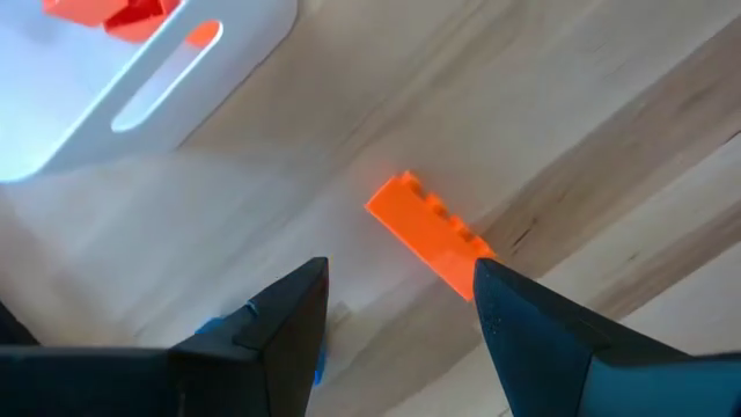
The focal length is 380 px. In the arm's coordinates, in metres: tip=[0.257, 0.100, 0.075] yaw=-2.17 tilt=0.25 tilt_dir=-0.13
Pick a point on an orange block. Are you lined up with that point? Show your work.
Orange block: at (431, 235)
Where the gripper would land: (411, 237)
Gap right in the image ≈ 0.009 m
Gap up in the image ≈ 0.001 m
Image right, in the arm's axes = (cos(yaw), sin(yaw)) = (cos(-2.17), sin(-2.17)) = (-0.564, -0.826)
Image up, in the arm's axes = (-sin(yaw), cos(yaw)) = (0.826, -0.564)
Move = gap right × image right + gap up × image up = 0.009 × (-0.564, -0.826) + 0.001 × (0.826, -0.564) = (-0.004, -0.008) m
Target = tip + move = (0.257, 0.100) + (-0.004, -0.008) = (0.253, 0.092) m
Length of the move = √((-0.004)² + (-0.008)²) = 0.009 m
Lined up (within 0.02 m)? 0.009 < 0.02, so yes
